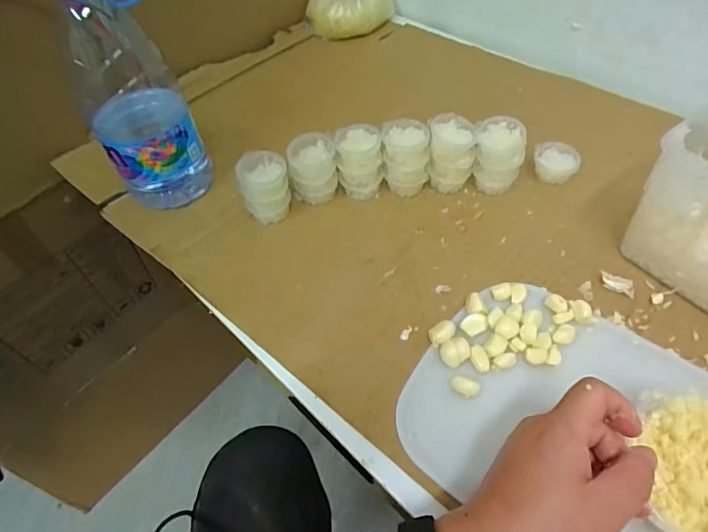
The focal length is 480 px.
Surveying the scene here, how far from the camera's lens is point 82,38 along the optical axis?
454mm

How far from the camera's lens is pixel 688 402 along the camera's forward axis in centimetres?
32.8

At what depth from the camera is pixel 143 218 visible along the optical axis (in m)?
0.57

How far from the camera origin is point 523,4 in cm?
68.2

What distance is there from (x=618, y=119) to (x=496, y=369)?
0.40m

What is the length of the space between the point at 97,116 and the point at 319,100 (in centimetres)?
30.1

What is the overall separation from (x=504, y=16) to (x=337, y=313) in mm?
540

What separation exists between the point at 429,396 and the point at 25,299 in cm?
66.1

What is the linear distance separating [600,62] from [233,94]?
51.5cm

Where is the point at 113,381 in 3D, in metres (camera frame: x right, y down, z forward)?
(-0.535, 0.259, 1.091)

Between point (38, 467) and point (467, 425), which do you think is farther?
point (38, 467)

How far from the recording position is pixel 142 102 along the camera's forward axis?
54.2 centimetres

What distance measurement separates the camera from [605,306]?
0.45 metres

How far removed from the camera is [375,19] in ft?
2.64

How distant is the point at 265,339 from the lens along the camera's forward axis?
464 millimetres

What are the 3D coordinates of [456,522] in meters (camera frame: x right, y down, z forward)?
(0.061, 0.151, 0.280)

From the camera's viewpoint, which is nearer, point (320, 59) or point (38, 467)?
point (320, 59)

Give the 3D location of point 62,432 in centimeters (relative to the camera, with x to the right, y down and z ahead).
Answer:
(-64.3, 36.9, 108.4)

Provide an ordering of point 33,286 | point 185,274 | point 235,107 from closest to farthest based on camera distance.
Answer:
point 185,274 < point 235,107 < point 33,286

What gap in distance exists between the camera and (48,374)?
89.9cm

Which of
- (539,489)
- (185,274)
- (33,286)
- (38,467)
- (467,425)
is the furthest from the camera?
(38,467)

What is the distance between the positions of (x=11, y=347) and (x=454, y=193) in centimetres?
72.9

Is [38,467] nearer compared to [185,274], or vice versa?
[185,274]
